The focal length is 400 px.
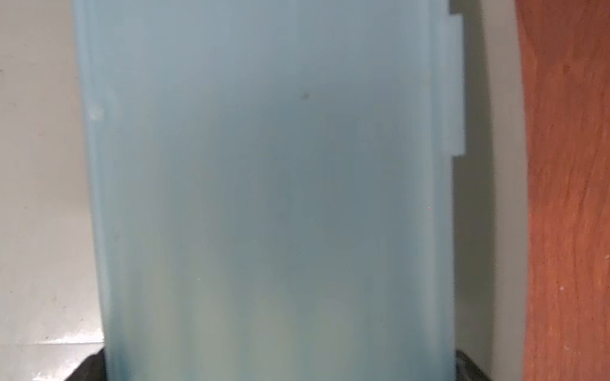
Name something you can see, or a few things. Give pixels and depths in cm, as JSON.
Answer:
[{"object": "light blue translucent pencil case", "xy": [262, 76], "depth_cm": 8.4}]

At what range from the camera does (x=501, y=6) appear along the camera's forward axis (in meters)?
0.091

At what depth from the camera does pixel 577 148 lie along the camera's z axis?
17.0 cm

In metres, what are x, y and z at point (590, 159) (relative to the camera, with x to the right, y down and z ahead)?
(0.116, -0.013, 0.171)

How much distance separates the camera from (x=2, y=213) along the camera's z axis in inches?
5.75

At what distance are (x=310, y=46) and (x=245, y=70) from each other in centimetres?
1.5

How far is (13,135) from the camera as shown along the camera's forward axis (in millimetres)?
142

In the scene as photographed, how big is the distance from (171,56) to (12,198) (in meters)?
0.107

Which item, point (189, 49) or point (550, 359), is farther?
point (550, 359)

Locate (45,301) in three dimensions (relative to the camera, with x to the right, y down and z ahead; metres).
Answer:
(-0.099, 0.039, 0.152)

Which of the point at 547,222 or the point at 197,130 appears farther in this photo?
the point at 547,222

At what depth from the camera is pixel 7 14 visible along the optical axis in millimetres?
134

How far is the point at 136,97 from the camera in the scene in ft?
0.268

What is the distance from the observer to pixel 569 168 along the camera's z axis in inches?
6.73

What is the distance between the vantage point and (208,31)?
3.23 inches

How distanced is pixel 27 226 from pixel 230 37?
0.118m

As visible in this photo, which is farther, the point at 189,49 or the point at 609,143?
the point at 609,143

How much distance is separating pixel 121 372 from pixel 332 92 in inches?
2.79
